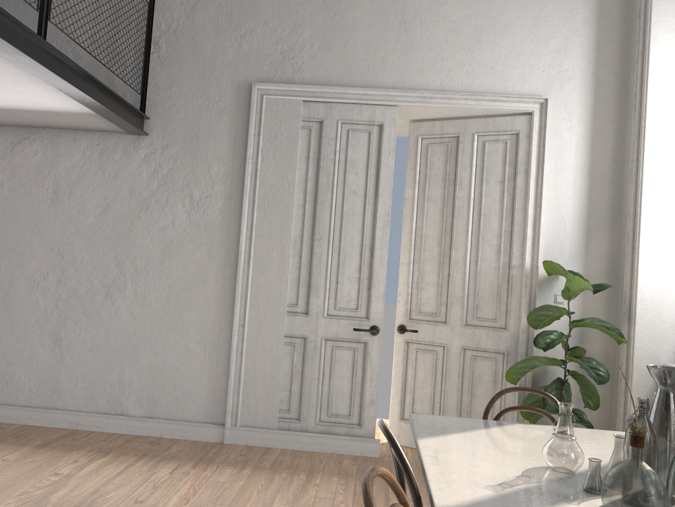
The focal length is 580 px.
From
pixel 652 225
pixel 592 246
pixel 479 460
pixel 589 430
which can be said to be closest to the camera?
pixel 479 460

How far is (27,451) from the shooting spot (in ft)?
13.6

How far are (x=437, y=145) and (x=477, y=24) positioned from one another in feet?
3.30

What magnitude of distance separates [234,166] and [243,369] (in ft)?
5.42

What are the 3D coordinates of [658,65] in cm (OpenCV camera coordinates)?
(234, -141, 427)

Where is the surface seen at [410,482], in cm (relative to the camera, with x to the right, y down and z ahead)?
(21, 64, 167)

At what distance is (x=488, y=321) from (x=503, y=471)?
295 centimetres

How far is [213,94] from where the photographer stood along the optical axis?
15.9 ft

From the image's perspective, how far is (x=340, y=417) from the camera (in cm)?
470

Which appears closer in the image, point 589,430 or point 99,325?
point 589,430

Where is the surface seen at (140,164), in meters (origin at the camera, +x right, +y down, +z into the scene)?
(-1.64, -0.78, 4.86)

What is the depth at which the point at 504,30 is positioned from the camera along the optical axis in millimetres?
4719

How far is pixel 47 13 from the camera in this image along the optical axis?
3366 mm

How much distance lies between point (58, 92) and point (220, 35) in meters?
1.53

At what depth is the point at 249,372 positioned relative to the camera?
186 inches

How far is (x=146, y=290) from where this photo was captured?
4809 millimetres

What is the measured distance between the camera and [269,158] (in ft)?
15.7

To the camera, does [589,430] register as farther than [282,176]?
No

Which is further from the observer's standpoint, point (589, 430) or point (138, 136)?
point (138, 136)

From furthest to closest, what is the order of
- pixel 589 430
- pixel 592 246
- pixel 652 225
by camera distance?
pixel 592 246 > pixel 652 225 > pixel 589 430

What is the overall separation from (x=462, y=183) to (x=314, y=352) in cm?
187

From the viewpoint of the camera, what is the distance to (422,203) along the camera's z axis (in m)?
5.07

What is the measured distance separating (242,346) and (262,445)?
80 cm
